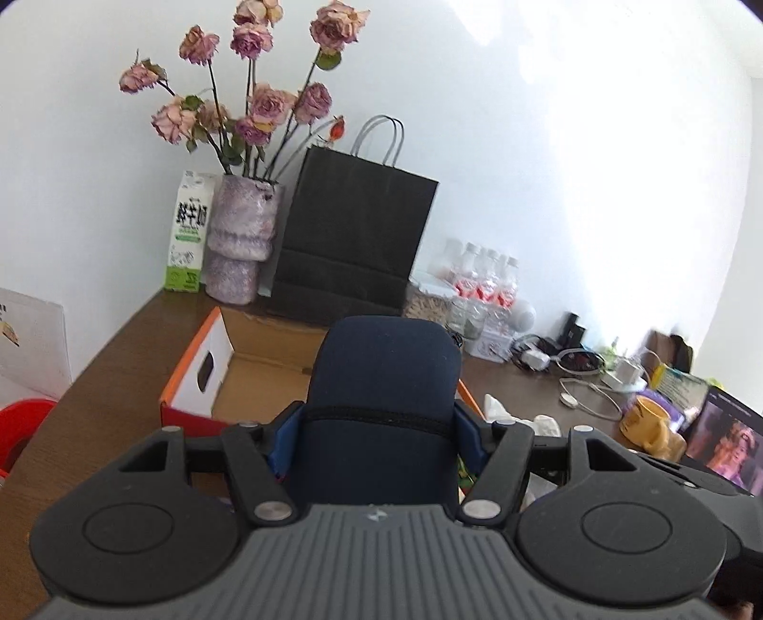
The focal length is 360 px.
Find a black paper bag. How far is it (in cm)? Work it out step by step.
Location: (358, 214)
Edge pixels: (287, 226), (412, 262)
Span in pixels = √((412 − 287)² + (262 − 226)²) = 130 px
Physical span ≈ 24.6 cm
Depth = focal length × physical span ÷ span in pixels = 360 × 24.6 ÷ 130 = 68.1 cm
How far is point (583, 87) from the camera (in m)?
0.699
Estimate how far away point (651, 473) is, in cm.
5.9
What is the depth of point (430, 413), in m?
0.130
